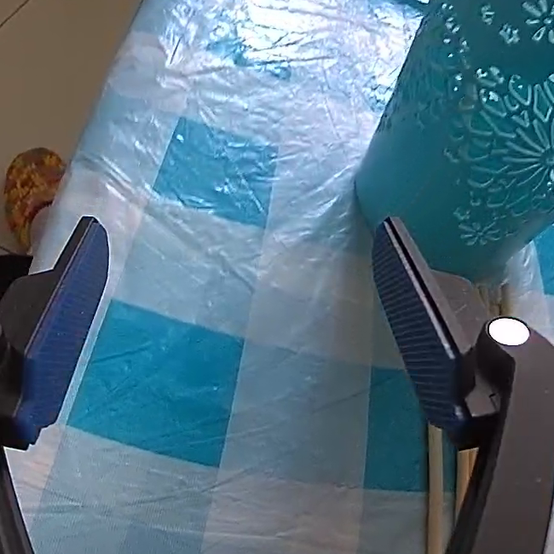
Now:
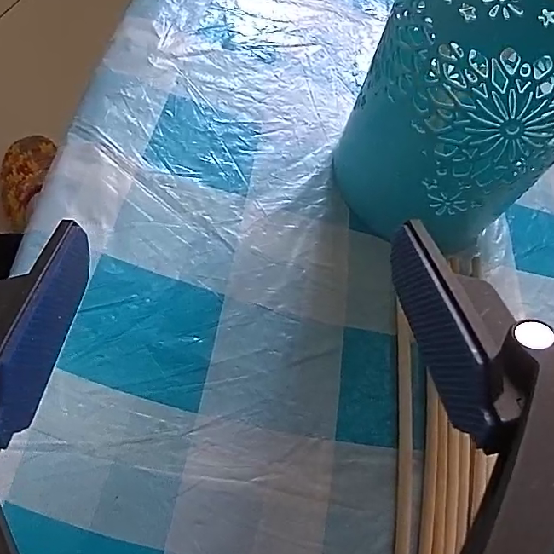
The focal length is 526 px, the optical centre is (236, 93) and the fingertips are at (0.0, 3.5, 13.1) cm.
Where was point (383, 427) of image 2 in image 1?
[412, 471]
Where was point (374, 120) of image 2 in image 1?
[402, 146]
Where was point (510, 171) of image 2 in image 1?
[548, 201]
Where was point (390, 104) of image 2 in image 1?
[421, 130]
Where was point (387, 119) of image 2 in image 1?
[416, 146]
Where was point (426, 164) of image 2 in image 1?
[459, 193]
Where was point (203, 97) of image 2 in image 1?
[215, 119]
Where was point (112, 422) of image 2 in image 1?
[128, 480]
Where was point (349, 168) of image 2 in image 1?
[373, 193]
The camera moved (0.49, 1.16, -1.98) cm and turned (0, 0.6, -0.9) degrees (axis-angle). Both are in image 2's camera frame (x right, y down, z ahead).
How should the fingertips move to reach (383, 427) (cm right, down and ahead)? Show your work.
Same point in image 1: (412, 471)
Lens distortion: too large to triangulate
Depth by eye ≈ 17.9 cm
Right of the camera ≈ 6.1 cm
Down from the camera ≈ 13.8 cm
Offset = (right, down, depth) - fingertips = (6.1, 13.8, 17.9) - (0.0, 3.5, 13.1) = (6.1, 10.3, 4.8) cm
Would the fingertips close on that exact spot? no
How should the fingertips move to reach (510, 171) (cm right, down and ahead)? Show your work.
Same point in image 1: (548, 201)
Lens distortion: too large to triangulate
Depth by eye ≈ 20.8 cm
Right of the camera ≈ 12.1 cm
Down from the camera ≈ 3.5 cm
Offset = (right, down, depth) - fingertips = (12.1, 3.5, 20.8) - (0.0, 3.5, 13.1) = (12.1, 0.0, 7.7) cm
Would the fingertips close on that exact spot? no
